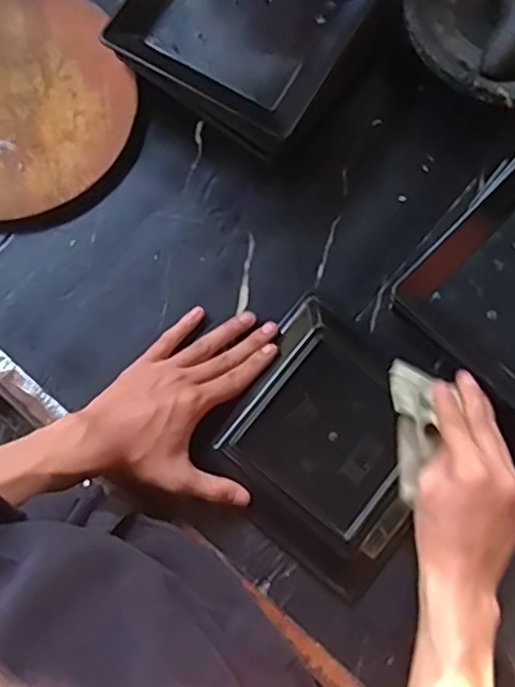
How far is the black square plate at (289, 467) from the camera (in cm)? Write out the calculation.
Edges: (200, 427), (377, 576)
Physical size ≈ 19.9 cm
Size in pixels = √((377 - 200)² + (576 - 427)²) = 231 px
Focal length ≈ 640 px
Distance = focal length × physical size / size in pixels = 640 × 19.9 / 231 = 55.1 cm
